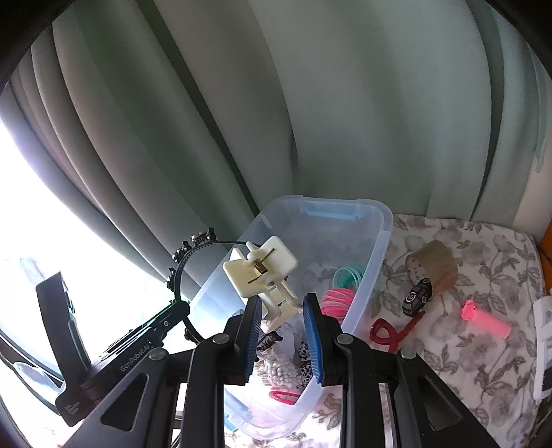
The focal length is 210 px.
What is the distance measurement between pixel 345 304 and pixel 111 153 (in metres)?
0.381

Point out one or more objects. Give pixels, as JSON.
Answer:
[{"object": "clear plastic storage bin", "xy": [365, 261]}]

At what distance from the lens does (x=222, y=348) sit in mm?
72

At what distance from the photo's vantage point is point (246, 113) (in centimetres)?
31.8

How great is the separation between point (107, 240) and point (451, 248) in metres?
0.614

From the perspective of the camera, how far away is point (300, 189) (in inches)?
18.50

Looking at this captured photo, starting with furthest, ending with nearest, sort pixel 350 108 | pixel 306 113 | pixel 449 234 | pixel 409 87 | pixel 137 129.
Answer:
pixel 449 234, pixel 306 113, pixel 350 108, pixel 137 129, pixel 409 87

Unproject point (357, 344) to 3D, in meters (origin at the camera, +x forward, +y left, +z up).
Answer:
(0.073, -0.031, -0.041)

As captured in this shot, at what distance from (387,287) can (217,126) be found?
0.424 metres

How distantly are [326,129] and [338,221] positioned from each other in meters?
0.158

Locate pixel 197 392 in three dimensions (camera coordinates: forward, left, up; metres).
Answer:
(0.049, 0.025, -0.046)

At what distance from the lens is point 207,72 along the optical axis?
0.839 ft

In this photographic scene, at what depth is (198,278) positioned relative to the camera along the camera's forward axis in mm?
327

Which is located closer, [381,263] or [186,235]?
[381,263]

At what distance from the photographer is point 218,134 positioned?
1.172ft

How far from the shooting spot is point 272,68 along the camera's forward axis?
248 millimetres

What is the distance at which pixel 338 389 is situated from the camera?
0.250 m

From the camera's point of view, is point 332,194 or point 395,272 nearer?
point 395,272
